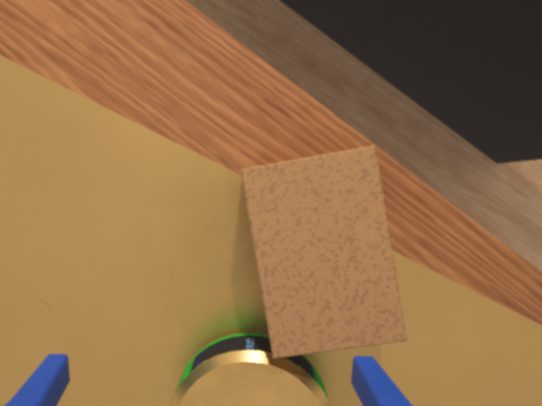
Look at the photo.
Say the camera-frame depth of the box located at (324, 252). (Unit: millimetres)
206 mm
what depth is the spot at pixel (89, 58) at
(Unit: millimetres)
239 mm
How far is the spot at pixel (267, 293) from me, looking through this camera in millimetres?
206 mm
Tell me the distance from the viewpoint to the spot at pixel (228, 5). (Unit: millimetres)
1122 mm
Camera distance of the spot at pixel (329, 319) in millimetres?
207 mm
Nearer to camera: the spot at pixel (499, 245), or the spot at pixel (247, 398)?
the spot at pixel (247, 398)
